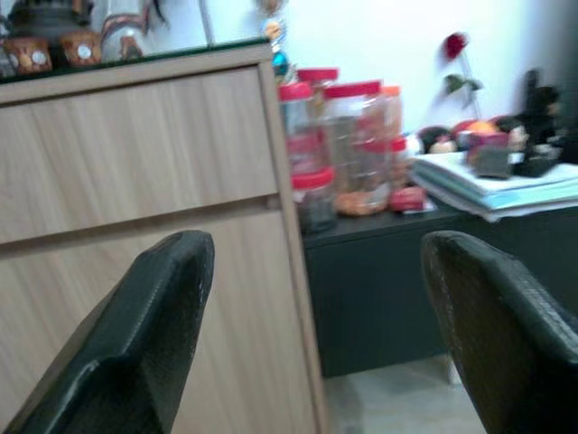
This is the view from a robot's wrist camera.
1. Quick sanity check: point (102,247) more than 0.2 m out from the camera?
(A) No (B) Yes
B
2. Between point (239,202) and point (312,353), which is at greater depth?
(A) point (239,202) (B) point (312,353)
B
3. What's the z-distance of point (266,245) from the camera?
(A) 0.471 m (B) 0.227 m
A
4. depth of point (401,195)
(A) 3.098 m (B) 0.747 m (C) 6.308 m (D) 1.522 m
B
5. what depth is point (339,195) at
(A) 1.227 m (B) 0.769 m (C) 0.481 m
B
6. Depth reading at point (453,217)?
(A) 0.682 m (B) 0.447 m (C) 0.293 m
A
7. Kindly provide the distance between point (239,202) and point (266,245).
(A) 0.066 m (B) 0.016 m (C) 0.033 m (D) 0.008 m
A
